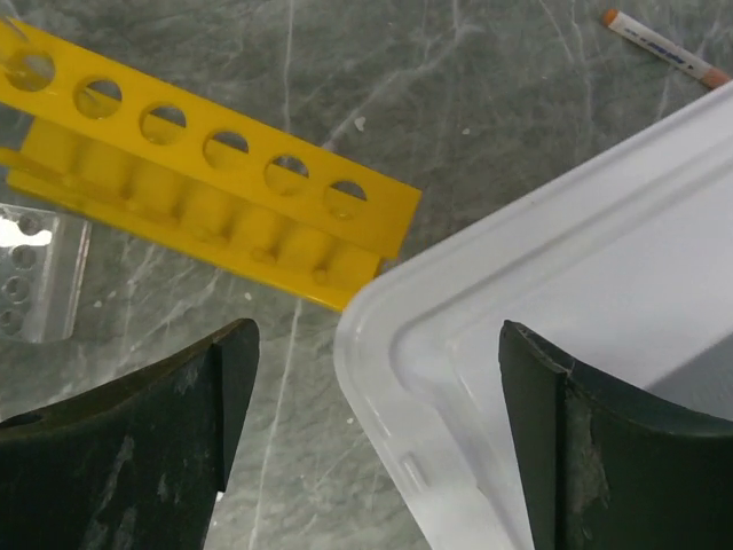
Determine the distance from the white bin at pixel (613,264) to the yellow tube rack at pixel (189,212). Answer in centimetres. 24.7 centimetres
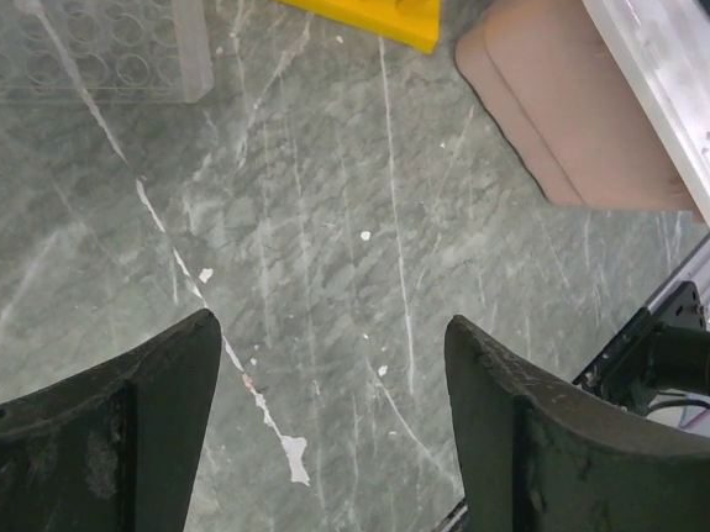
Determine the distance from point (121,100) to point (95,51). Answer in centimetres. 2.6 centimetres
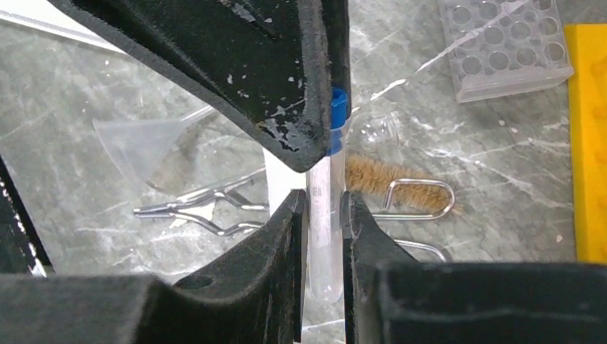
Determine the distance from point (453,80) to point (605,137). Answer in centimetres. 11.4 centimetres
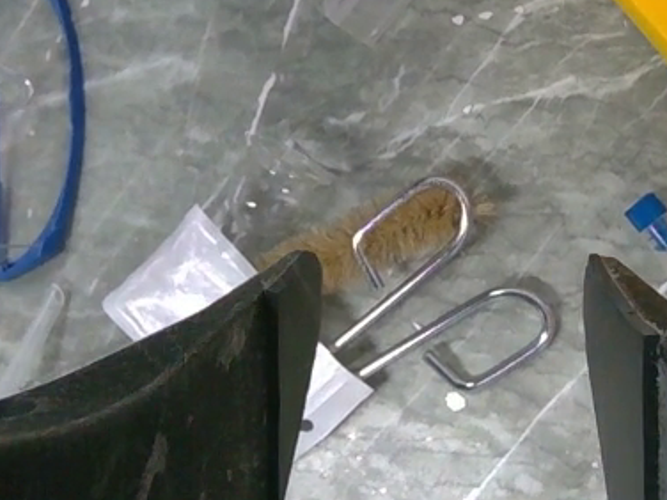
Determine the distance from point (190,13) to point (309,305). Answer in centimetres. 21.6 centimetres
